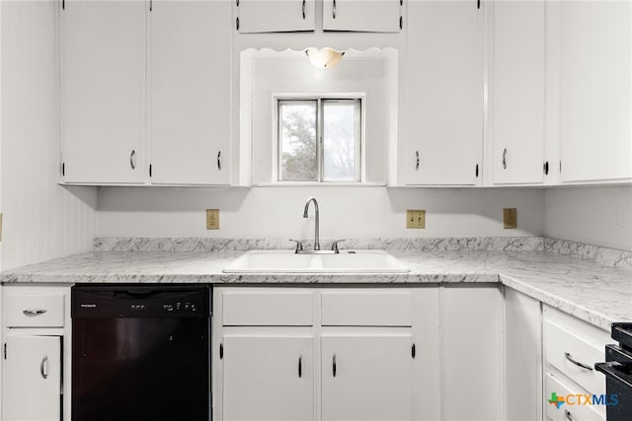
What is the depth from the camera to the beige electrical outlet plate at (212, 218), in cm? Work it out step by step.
Edges: (212, 208), (212, 230)
True span across the view ~ 12.2 cm
Span in the image = 230 - 208 = 22 px
Focal length ~ 410 px
Distance from the camera = focal length * true span / span in the image = 410 * 12.2 / 22 = 227.4 cm
